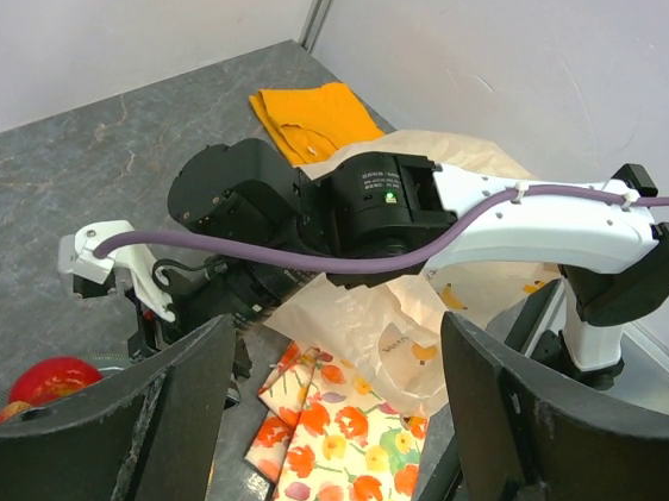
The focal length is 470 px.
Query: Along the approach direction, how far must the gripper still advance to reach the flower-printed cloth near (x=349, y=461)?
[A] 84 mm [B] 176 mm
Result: A
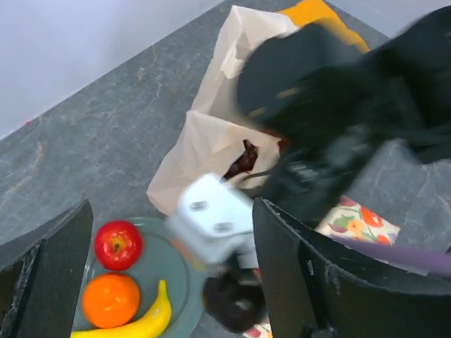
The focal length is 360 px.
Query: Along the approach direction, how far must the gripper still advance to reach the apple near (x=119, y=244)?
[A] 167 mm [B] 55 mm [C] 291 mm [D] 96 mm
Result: A
